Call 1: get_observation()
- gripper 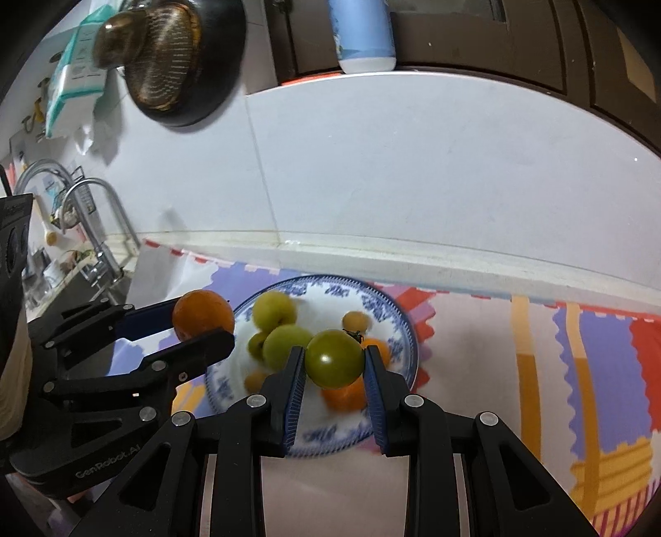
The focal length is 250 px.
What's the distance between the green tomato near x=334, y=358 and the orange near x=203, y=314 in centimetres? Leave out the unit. 9
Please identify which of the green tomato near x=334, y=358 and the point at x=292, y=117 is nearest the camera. green tomato near x=334, y=358
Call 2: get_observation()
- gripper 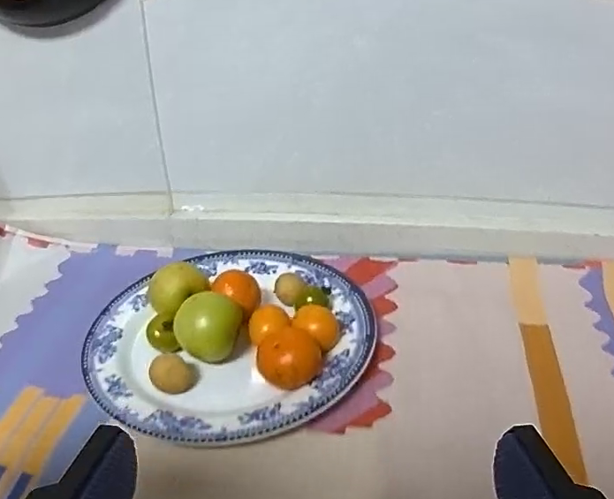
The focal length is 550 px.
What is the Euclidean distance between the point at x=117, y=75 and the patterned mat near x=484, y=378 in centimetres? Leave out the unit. 39
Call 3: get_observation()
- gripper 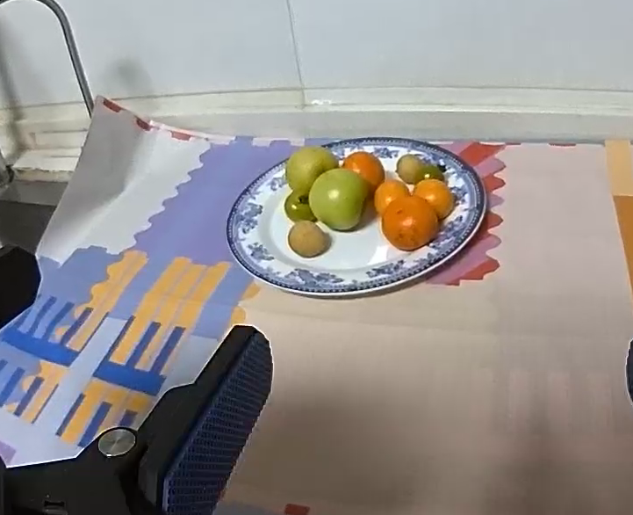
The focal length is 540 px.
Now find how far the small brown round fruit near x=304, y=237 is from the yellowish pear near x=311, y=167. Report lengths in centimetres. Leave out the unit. 8
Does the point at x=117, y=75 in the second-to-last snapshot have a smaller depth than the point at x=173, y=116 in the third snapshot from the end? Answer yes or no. No.
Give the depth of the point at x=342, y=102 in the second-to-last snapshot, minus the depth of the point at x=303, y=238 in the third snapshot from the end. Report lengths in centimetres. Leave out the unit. 10
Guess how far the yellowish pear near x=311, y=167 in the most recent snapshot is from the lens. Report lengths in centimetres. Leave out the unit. 46
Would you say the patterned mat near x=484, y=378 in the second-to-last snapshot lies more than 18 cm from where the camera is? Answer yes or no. Yes.
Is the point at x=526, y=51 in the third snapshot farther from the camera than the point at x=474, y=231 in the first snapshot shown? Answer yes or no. Yes.
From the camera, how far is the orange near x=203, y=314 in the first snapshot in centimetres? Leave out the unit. 14
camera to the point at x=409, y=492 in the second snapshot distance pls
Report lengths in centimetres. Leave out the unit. 28
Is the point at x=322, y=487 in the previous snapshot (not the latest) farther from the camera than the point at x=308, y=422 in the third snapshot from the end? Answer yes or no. Yes.
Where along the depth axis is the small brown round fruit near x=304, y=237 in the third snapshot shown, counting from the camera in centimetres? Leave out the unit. 42
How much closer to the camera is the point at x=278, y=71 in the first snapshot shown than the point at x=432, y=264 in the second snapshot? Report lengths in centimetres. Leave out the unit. 22
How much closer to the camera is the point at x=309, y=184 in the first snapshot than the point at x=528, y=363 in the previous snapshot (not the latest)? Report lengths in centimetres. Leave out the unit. 9
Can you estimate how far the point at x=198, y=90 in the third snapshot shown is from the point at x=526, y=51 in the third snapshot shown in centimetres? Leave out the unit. 37
